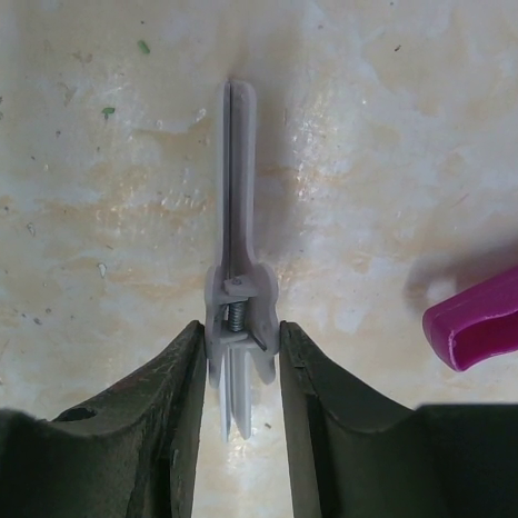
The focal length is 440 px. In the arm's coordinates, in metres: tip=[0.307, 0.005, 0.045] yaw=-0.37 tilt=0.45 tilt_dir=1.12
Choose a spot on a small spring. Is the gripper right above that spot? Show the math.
Small spring: pixel (238, 308)
Where the gripper would land: (245, 329)
Offset right in the image ≈ -0.003 m
Offset up in the image ≈ 0.008 m
Image right, in the arm's axes = (cos(yaw), sin(yaw)) = (cos(-0.37), sin(-0.37)) = (0.932, -0.362)
Image up, in the arm's axes = (-sin(yaw), cos(yaw)) = (0.362, 0.932)
Move = offset right × image right + offset up × image up = -0.003 × (0.932, -0.362) + 0.008 × (0.362, 0.932) = (0.000, 0.009) m
Target = tip + move = (0.307, 0.005) + (0.000, 0.009) = (0.307, 0.014) m
Distance to move = √(0.000² + 0.009²) = 0.009 m
Lined up (within 0.02 m)? 0.009 < 0.02, so yes
